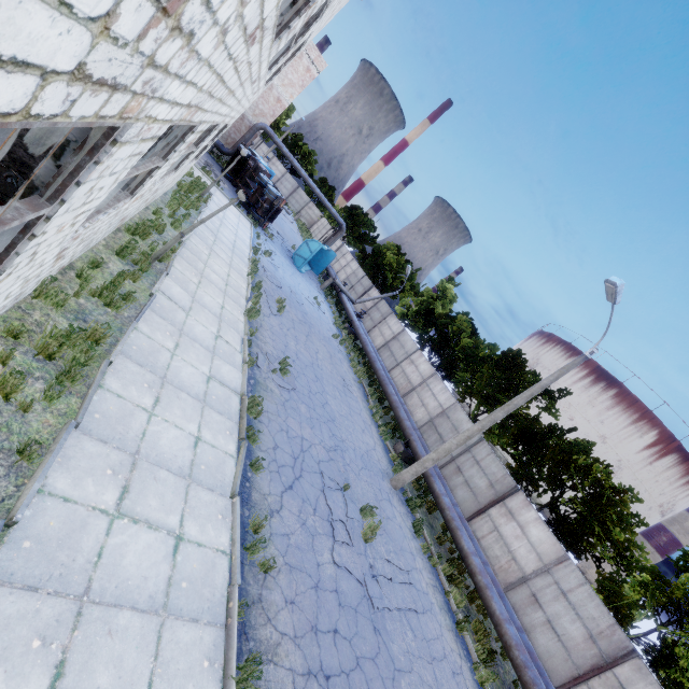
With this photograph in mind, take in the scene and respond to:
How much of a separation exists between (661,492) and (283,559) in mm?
97507

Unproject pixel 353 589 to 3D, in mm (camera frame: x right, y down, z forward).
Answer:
(205, 5479, 7707)

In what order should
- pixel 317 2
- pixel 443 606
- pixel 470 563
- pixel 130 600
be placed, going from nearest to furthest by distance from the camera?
pixel 130 600
pixel 317 2
pixel 443 606
pixel 470 563

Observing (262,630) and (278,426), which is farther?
(278,426)

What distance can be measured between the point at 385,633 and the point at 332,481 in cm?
361

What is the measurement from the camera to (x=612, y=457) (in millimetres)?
72812

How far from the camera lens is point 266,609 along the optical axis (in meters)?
5.60

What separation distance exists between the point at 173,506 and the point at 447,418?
1678 cm

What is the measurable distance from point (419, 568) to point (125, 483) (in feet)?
31.5

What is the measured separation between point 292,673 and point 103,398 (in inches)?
206

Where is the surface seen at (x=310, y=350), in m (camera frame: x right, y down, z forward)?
(-1.64, 0.29, 16.62)

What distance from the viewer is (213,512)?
5.99 meters

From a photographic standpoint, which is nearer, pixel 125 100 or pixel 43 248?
pixel 125 100

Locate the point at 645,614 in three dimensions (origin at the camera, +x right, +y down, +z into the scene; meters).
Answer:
(11.93, 10.70, 13.66)

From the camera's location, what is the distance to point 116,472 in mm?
5074

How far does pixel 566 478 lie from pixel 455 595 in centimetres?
996

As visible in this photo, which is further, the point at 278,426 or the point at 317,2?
the point at 278,426

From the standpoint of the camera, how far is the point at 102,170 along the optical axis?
339 cm

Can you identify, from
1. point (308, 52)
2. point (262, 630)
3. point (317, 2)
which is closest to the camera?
point (262, 630)

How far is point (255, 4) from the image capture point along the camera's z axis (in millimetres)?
3162

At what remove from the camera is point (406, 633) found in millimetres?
8227

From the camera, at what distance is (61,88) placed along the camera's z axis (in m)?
1.61

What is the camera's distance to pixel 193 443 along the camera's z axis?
6660mm
